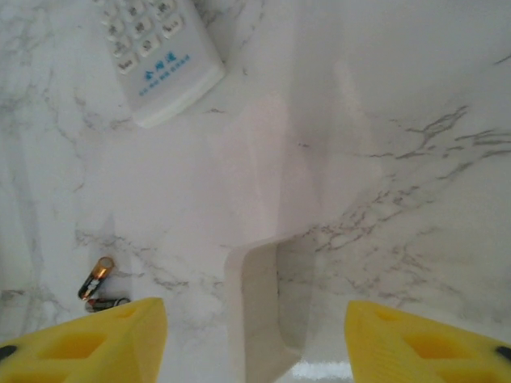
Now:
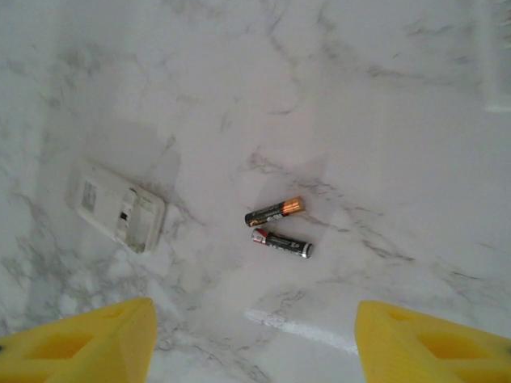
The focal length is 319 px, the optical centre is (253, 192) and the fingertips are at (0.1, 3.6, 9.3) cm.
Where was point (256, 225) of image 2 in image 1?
[87, 297]
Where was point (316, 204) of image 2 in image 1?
[119, 259]
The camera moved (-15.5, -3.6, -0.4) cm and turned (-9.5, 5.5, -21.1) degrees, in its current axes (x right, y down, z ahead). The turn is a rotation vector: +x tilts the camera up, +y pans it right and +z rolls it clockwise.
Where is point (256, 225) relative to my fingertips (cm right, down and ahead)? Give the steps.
Same point in image 1: (87, 297)
Lens distortion: small
With the camera's turn undone = (87, 297) rotated by (9.5, -5.5, 21.1) degrees = (33, 173)
Disparity in x = 33 - 256 = -223 px
Pixels from centre = 33 - 253 = -220 px
Depth = (focal length * move right - pixels from centre * move ahead) / disparity = (319 * (-15.5) - (-220) * (-0.4)) / (-223) = (-4944.5 - 88) / (-223) = -5032.5 / (-223) = 22.6 cm
Right of the camera = (x - centre x) * depth / focal length = (256 - 253) * 22.6 / 319 = 0.2 cm
Down from the camera = (y - centre y) * depth / focal length = (225 - 192) * 22.6 / 319 = 2.3 cm
Offset = (right, down, depth) - fingertips = (0.2, 2.3, 22.6) - (0.1, 3.6, 9.3) = (0.1, -1.3, 13.3) cm
Between the fingers? no
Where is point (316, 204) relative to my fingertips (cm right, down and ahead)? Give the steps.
Same point in image 1: (119, 259)
Lens distortion: small
With the camera's turn undone = (119, 259) rotated by (9.5, -5.5, 21.1) degrees = (77, 148)
Disparity in x = 77 - 316 = -239 px
Pixels from centre = 77 - 253 = -176 px
Depth = (focal length * move right - pixels from centre * move ahead) / disparity = (319 * (-15.5) - (-176) * (-0.4)) / (-239) = (-4944.5 - 70.4) / (-239) = -5014.9 / (-239) = 21.0 cm
Right of the camera = (x - centre x) * depth / focal length = (316 - 253) * 21.0 / 319 = 4.1 cm
Down from the camera = (y - centre y) * depth / focal length = (204 - 192) * 21.0 / 319 = 0.8 cm
Offset = (right, down, depth) - fingertips = (4.1, 0.8, 21.0) - (0.1, 3.6, 9.3) = (4.0, -2.8, 11.7) cm
Between the fingers? no
